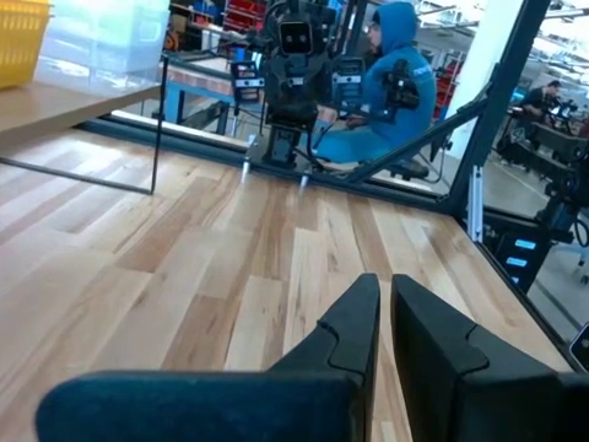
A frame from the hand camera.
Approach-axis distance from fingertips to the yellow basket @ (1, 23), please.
205 mm

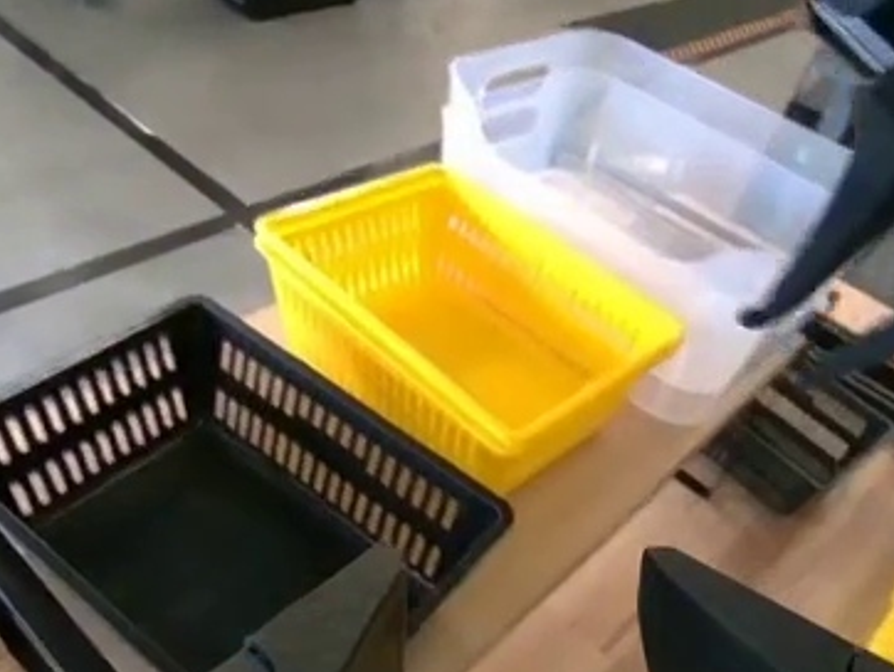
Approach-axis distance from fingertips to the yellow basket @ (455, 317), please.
325 mm

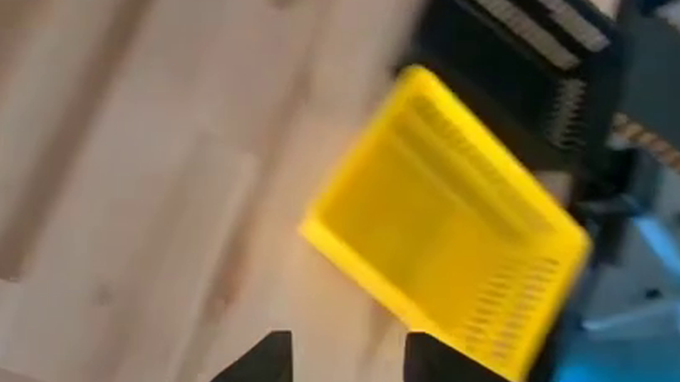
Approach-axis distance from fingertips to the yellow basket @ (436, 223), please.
255 mm

